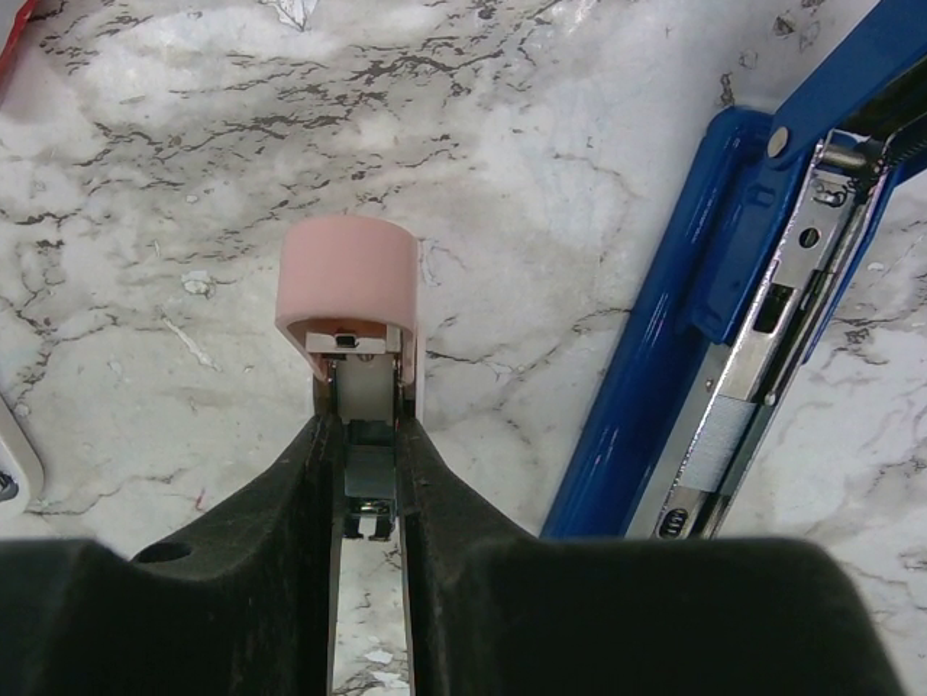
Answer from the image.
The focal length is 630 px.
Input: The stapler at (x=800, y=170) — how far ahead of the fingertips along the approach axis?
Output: 2.1 centimetres forward.
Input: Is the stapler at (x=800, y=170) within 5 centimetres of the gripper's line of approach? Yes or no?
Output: No.
